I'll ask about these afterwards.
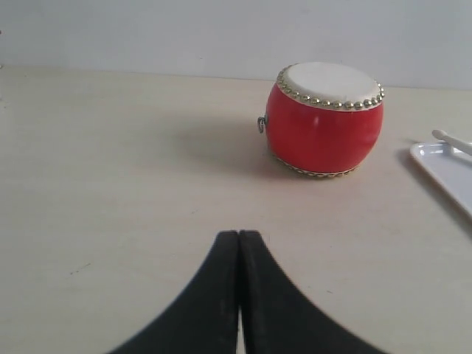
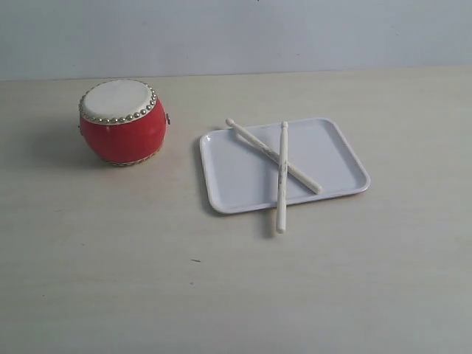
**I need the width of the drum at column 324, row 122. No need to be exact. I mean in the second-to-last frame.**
Roughly 13 cm.

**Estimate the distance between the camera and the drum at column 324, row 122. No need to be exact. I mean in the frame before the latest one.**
Roughly 38 cm.

